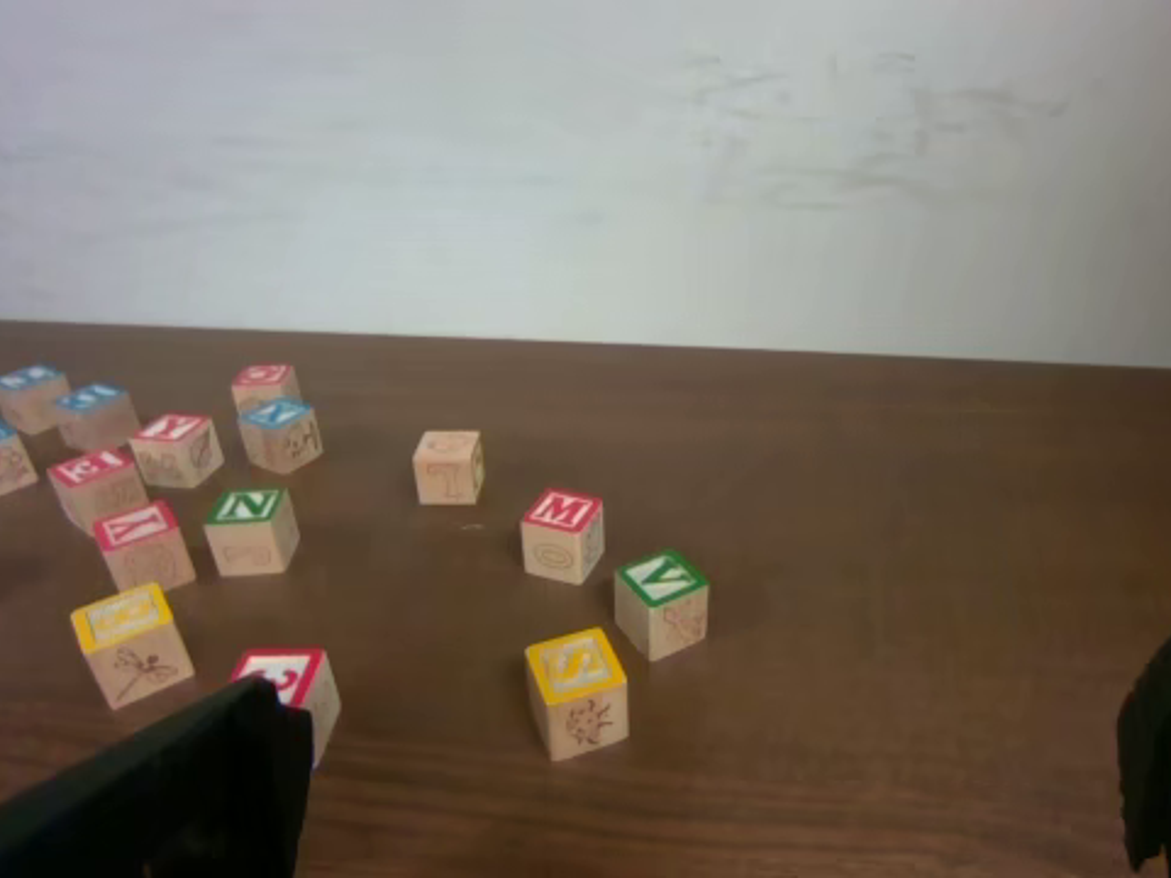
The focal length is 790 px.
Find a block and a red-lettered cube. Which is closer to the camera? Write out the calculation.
Block: at (125, 625), depth ~ 30.1 cm
Red-lettered cube: at (98, 484), depth ~ 39.3 cm
Compare the depths: 30.1 < 39.3
Closer: block
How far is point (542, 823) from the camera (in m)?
0.268
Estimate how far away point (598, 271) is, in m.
0.601
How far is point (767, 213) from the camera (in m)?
0.572
